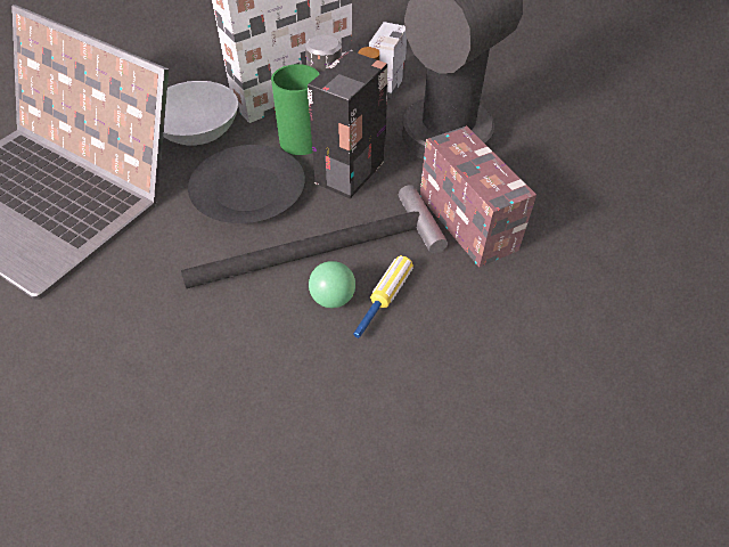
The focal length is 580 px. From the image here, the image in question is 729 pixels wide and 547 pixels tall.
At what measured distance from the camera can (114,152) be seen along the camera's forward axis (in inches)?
32.19

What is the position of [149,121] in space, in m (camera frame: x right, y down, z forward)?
(-0.285, -0.202, 0.765)

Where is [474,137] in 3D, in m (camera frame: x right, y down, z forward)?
(0.145, -0.179, 0.760)

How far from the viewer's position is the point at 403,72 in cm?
101.7

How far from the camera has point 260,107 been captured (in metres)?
0.936

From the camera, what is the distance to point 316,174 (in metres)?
0.838

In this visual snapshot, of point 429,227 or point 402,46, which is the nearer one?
point 429,227

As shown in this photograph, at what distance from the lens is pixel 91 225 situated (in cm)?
78.2

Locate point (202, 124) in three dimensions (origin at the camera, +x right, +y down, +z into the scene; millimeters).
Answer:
(-263, -241, 934)

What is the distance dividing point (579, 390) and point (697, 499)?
14.9cm

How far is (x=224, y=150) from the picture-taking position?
34.41 inches

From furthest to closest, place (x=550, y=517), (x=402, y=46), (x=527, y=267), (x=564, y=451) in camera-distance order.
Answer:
1. (x=402, y=46)
2. (x=527, y=267)
3. (x=564, y=451)
4. (x=550, y=517)

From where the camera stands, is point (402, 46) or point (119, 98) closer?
point (119, 98)

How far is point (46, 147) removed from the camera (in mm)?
884

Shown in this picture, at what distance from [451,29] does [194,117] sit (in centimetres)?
45.1

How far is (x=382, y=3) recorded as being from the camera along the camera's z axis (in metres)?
1.199

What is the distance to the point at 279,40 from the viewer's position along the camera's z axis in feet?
2.872

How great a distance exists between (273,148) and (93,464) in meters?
0.501

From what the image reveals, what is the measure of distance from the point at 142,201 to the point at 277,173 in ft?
0.636

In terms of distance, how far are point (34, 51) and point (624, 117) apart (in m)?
0.920

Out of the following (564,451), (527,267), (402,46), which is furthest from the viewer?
(402,46)

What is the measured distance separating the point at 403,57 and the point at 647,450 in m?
0.714
